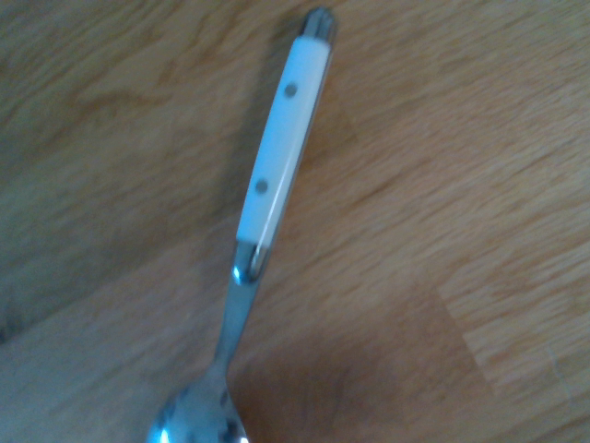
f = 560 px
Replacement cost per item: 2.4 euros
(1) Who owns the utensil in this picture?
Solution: The photo can't tell.
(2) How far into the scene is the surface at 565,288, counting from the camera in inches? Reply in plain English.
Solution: The distance between the lens and the surface at 565,288 is 7.9 in.
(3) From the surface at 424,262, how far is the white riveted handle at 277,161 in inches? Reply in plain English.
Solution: A string stretched from the surface at 424,262 to the white riveted handle at 277,161 would measure 2.6 in.
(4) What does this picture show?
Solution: A metal spoon with a white riveted handle lies on a wooden surface, with the end of its bowl cut off by the bottom edge of the picture.
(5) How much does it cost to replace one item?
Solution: Replacing one item costs 2.4 euros.
